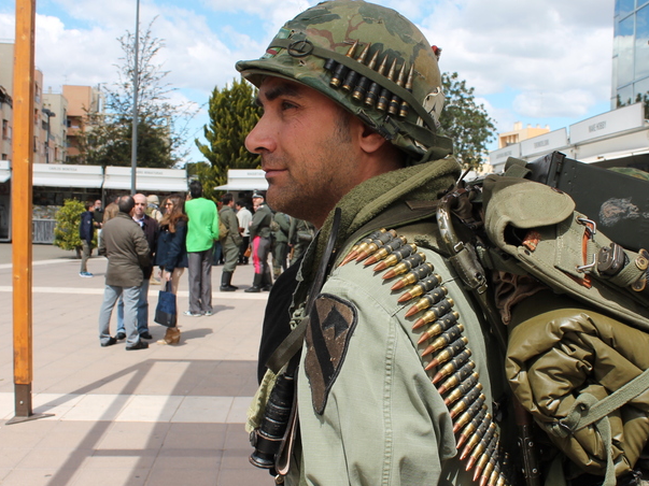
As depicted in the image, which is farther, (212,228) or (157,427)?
(212,228)

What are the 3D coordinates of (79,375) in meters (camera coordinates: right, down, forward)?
(-2.47, 1.34, 6.33)

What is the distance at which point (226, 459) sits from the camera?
4390 millimetres

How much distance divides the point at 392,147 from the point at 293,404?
723mm

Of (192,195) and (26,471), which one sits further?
(192,195)

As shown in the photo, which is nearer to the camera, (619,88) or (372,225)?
(372,225)

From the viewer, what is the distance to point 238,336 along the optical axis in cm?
849

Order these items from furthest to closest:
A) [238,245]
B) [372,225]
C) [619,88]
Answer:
[619,88]
[238,245]
[372,225]

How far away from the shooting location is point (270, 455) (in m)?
1.44

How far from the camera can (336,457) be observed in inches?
44.2

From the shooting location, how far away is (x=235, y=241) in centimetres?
1236

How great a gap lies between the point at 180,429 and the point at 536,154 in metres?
7.58

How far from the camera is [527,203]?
48.2 inches

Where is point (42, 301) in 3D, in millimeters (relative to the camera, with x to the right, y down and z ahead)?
(-4709, 984, 10553)

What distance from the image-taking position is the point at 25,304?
4.98 m

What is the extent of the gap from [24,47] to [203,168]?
102 feet

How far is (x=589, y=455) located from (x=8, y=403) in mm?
5428

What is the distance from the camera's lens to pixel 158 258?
332 inches

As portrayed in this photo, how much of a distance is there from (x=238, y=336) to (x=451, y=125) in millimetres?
12432

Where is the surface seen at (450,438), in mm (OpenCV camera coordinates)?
(243, 376, 1167)

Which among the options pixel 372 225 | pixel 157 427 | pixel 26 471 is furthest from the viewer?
pixel 157 427

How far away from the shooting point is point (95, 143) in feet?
93.7

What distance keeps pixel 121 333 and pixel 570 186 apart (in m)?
7.42
